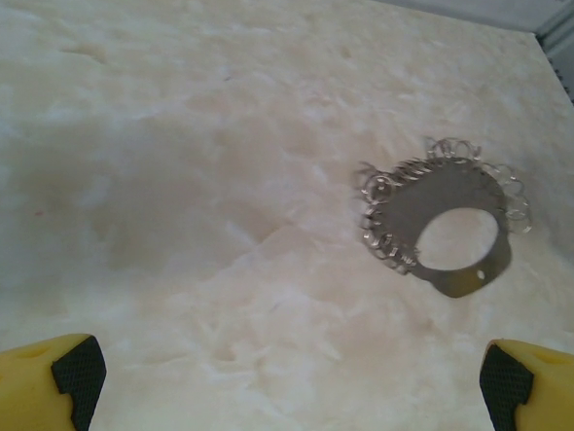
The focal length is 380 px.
### What's the straight distance from the spot at pixel (x=484, y=26) over to the spot at pixel (x=459, y=410)?
A) 324 millimetres B) 482 millimetres
B)

### From the camera, how far is the spot at pixel (x=303, y=122)?
A) 313 millimetres B) 520 millimetres
A)

### Which is further into the scene, the spot at pixel (x=224, y=153) or the spot at pixel (x=111, y=168)?
A) the spot at pixel (x=224, y=153) B) the spot at pixel (x=111, y=168)
A)

### depth of the spot at pixel (x=484, y=26)
A) 255 millimetres B) 128 millimetres C) 508 millimetres
C)

### how far away is the spot at pixel (x=111, y=168) from the spot at pixel (x=303, y=122)
A) 327 millimetres B) 708 millimetres C) 151 millimetres D) 1529 millimetres
C)

### Quick one: depth of the spot at pixel (x=459, y=410)?
A) 266 millimetres B) 181 millimetres
A)

### Is distance camera to the spot at pixel (x=322, y=351) smaller than 600 millimetres?
A) No B) Yes
B)

### Does the spot at pixel (x=224, y=391) sit beyond the 400 millimetres mark from the camera?
A) No B) Yes
A)

